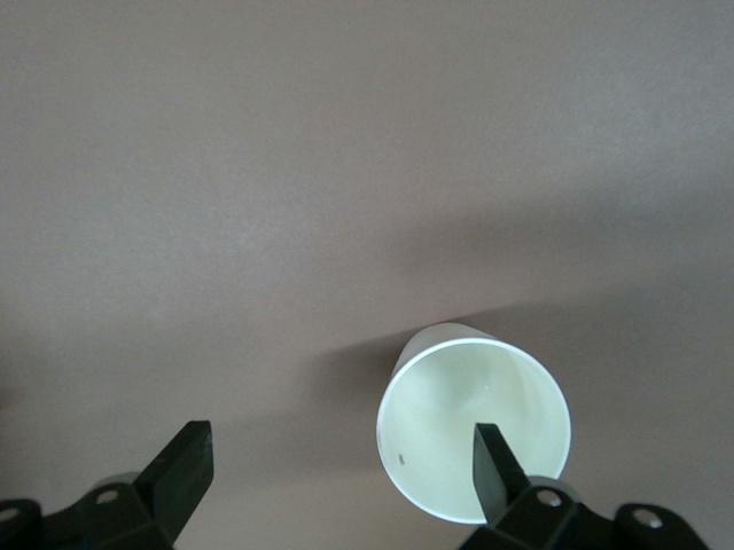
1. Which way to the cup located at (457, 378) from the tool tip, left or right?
I'm going with right.
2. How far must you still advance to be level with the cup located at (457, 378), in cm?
About 9.2 centimetres along the axis.
